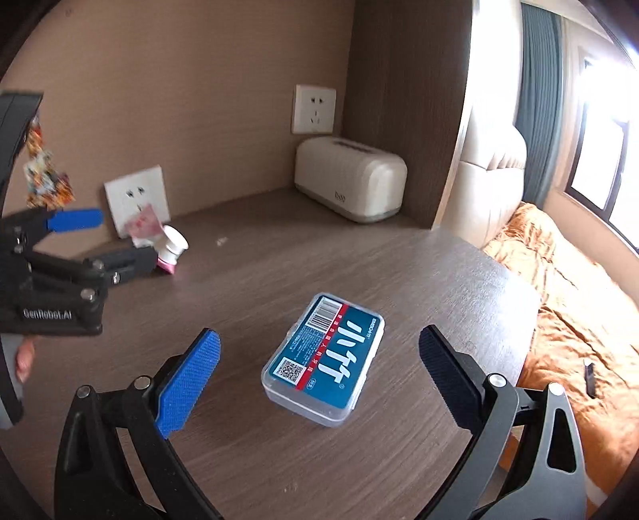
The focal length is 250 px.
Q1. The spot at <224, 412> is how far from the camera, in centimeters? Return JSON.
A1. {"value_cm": 12.9}

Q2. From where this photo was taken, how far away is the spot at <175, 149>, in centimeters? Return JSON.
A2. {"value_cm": 26.6}

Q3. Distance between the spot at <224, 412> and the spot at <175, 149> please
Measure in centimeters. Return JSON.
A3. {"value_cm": 31.6}

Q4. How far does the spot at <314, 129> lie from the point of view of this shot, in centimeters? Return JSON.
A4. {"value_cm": 38.3}

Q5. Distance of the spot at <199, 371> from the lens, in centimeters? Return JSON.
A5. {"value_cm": 8.6}

